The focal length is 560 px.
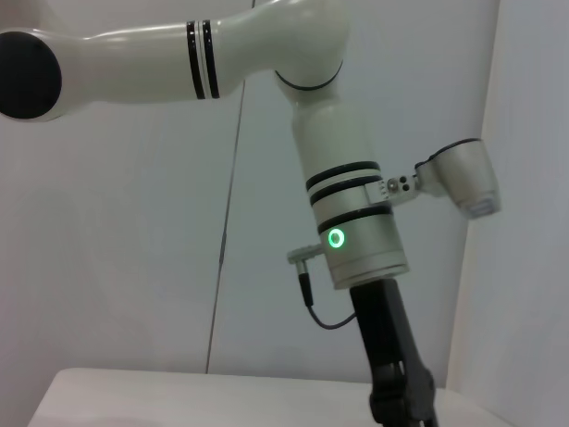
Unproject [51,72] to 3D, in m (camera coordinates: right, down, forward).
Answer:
(-0.151, -0.091, 0.369)

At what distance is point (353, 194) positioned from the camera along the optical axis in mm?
409

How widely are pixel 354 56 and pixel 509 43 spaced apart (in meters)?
0.23

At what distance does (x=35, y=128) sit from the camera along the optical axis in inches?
28.43

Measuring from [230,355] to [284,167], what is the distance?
0.28 meters

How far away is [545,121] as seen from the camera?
743mm

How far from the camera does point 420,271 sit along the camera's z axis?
33.53 inches

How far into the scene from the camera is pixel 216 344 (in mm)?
789

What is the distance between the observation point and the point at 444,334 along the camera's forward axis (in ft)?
2.85

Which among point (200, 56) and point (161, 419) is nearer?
point (200, 56)

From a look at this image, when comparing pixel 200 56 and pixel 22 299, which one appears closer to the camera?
pixel 200 56

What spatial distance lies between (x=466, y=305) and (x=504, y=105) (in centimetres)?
30.4

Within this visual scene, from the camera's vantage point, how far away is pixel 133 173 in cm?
75.2

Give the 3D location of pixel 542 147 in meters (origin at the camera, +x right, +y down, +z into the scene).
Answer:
(0.341, -0.087, 0.743)

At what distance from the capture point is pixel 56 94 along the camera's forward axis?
1.230 ft

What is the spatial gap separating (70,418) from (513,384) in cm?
55.2

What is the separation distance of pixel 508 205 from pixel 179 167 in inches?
18.32

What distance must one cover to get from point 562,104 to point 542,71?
0.07 m

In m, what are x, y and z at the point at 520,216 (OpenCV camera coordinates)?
(0.324, 0.004, 0.772)

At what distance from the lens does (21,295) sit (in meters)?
0.73

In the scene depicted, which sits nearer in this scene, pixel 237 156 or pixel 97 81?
pixel 97 81
